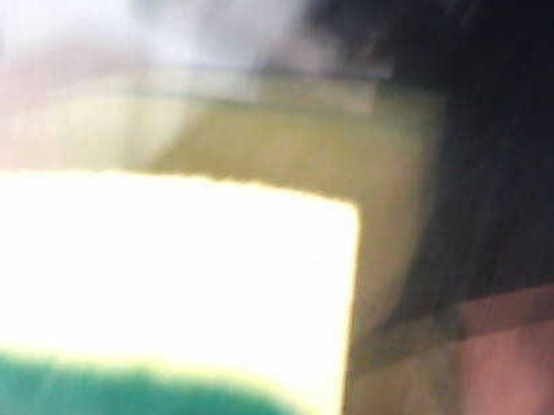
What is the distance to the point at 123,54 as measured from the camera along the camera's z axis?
28.12 inches

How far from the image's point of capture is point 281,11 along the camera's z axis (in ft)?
2.700

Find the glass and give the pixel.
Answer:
(255, 3)

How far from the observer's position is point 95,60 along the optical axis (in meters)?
0.693

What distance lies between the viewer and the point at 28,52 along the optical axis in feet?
2.212

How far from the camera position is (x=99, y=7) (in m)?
0.749

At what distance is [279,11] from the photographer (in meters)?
0.822

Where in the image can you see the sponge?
[108, 311]
